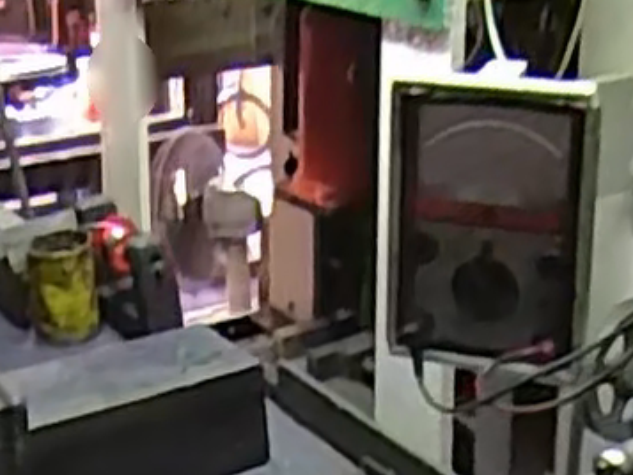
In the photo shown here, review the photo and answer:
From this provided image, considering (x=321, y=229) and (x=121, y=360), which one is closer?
(x=121, y=360)

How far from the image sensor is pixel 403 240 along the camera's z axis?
2.498ft

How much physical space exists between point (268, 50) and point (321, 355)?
1.568ft

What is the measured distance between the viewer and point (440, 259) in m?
0.752

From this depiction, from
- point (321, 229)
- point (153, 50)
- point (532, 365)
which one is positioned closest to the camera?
point (532, 365)

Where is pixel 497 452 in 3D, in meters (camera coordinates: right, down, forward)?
(0.123, 0.146, 0.852)

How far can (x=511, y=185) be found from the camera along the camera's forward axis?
0.734 metres

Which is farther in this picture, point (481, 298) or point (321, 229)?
point (321, 229)

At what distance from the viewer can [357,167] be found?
1571mm

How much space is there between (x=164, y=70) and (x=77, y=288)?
473mm

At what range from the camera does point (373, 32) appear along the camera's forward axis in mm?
1299

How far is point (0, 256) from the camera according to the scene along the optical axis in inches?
56.18

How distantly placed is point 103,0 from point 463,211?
1018mm

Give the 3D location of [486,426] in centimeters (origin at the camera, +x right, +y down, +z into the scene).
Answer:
(11.7, 12.8, 85.3)

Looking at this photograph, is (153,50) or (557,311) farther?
(153,50)

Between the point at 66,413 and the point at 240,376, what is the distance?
15.0 centimetres

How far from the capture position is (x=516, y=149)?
722 mm

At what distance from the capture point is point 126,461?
0.995 metres

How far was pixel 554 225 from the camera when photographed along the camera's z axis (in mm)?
725

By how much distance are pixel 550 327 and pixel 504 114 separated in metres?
0.131

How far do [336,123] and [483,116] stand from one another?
83.5 centimetres

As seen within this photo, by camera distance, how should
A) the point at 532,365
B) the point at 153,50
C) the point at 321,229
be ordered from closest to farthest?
the point at 532,365 < the point at 153,50 < the point at 321,229

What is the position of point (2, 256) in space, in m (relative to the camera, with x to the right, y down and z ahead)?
(-0.365, 0.021, 1.423)
